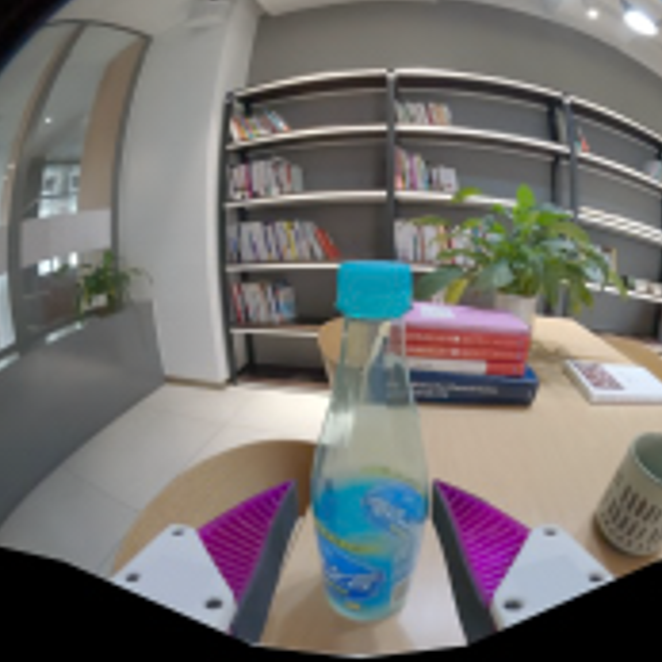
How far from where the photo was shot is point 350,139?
1.906 meters

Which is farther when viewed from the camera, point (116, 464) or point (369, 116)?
point (369, 116)

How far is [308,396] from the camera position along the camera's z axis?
215.5 cm

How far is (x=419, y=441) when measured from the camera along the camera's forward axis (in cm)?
14.5

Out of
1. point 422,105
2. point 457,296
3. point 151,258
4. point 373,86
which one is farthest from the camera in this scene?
point 151,258

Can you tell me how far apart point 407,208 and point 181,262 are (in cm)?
150.6

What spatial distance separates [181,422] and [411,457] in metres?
1.993

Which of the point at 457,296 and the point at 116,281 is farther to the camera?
the point at 116,281

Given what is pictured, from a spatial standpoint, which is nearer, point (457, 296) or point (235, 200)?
point (457, 296)

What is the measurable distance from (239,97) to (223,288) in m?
1.366

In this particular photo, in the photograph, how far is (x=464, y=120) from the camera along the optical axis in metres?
1.711

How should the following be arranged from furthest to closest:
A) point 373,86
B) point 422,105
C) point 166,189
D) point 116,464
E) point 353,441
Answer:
point 166,189, point 373,86, point 422,105, point 116,464, point 353,441

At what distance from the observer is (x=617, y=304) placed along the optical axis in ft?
5.695

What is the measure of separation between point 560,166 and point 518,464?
7.122ft

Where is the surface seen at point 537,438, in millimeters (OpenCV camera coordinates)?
(268, 137, 360)

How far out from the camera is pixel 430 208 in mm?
1928

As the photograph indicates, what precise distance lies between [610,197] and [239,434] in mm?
2847

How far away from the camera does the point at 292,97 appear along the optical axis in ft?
6.266

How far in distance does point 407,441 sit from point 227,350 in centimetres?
226.0

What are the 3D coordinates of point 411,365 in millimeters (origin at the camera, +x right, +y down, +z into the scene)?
(116, 49, 475)

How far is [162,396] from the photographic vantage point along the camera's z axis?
7.116ft

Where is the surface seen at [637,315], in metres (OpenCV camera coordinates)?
(2.278, -0.174, 1.701)

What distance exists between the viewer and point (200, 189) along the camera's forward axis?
74.42 inches
